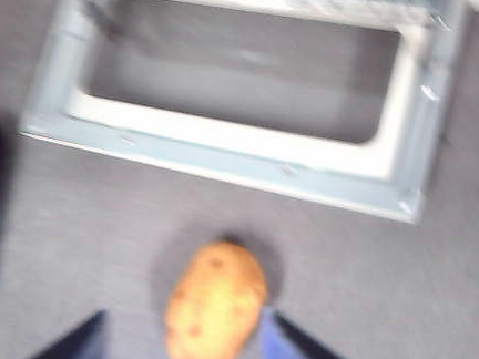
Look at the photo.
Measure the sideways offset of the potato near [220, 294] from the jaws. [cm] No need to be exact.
right by 2
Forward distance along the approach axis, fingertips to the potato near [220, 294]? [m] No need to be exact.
0.19
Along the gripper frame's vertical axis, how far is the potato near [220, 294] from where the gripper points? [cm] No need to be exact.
down by 10
